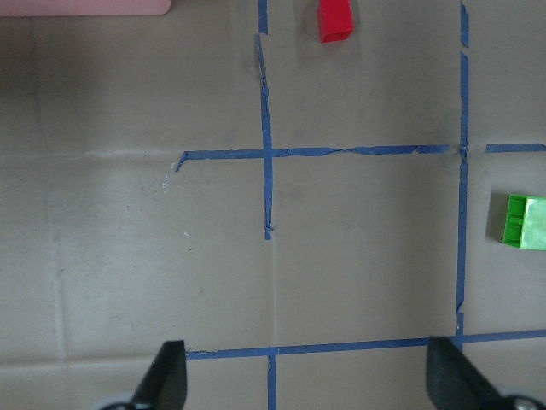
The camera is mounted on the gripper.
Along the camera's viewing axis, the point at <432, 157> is 47.9 centimeters out.
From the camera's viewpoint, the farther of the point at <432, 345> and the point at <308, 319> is the point at <308, 319>.
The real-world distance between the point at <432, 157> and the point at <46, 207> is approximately 45.4 centimeters.
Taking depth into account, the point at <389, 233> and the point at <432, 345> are 35.3 centimeters apart.
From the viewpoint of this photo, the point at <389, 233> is 48.4 centimeters away.
